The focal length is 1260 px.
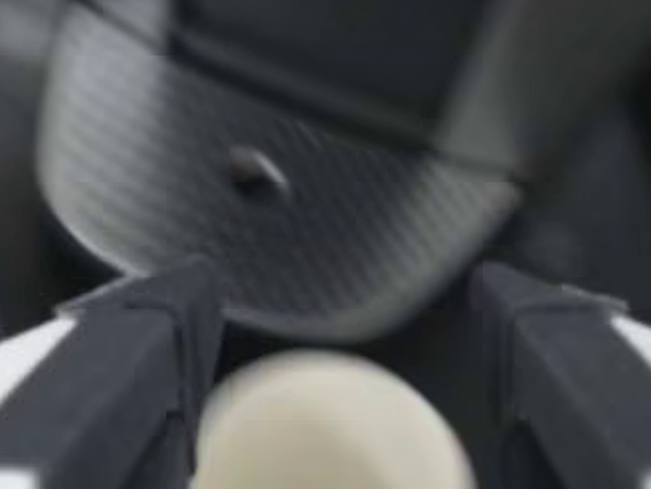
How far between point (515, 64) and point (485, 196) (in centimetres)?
6.2

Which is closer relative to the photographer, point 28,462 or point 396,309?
point 28,462

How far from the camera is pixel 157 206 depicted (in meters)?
0.453

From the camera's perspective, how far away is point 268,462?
1.422ft

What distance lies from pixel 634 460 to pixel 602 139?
1.630 ft

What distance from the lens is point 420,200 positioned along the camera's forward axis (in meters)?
0.474

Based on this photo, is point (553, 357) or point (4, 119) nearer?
point (553, 357)

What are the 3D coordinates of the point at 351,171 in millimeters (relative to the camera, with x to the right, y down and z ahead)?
(10, -28, 477)

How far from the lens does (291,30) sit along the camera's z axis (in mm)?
476

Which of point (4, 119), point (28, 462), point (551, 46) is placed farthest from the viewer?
point (4, 119)

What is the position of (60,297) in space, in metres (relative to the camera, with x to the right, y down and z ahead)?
(-0.097, 0.020, 0.462)

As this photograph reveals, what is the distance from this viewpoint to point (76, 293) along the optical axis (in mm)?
464

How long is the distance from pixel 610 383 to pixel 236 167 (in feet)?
1.282

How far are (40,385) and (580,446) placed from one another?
0.118 ft

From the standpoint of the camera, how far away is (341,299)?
445 millimetres

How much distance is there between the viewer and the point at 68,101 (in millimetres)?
471

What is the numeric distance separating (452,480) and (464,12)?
16.0 centimetres

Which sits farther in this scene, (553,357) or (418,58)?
(418,58)

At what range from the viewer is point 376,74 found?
47.5 cm

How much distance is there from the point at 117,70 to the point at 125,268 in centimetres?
8.9

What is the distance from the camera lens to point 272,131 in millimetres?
481

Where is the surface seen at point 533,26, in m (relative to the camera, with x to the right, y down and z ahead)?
(0.069, -0.072, 0.419)

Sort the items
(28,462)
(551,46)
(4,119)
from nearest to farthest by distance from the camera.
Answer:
1. (28,462)
2. (551,46)
3. (4,119)
